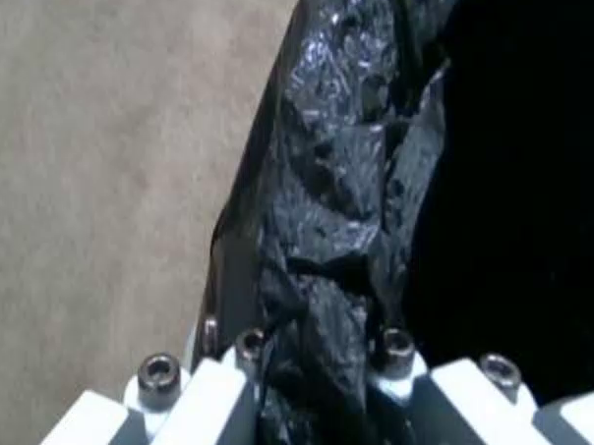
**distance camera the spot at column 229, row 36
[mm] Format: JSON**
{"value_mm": 737}

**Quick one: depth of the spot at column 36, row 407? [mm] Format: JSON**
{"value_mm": 408}

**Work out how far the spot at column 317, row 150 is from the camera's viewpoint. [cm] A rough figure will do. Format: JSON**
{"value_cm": 11}

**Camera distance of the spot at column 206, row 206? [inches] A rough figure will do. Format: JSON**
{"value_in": 23}

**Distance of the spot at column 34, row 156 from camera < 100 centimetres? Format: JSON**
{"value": true}

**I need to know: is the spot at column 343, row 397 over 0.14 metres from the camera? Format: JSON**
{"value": false}

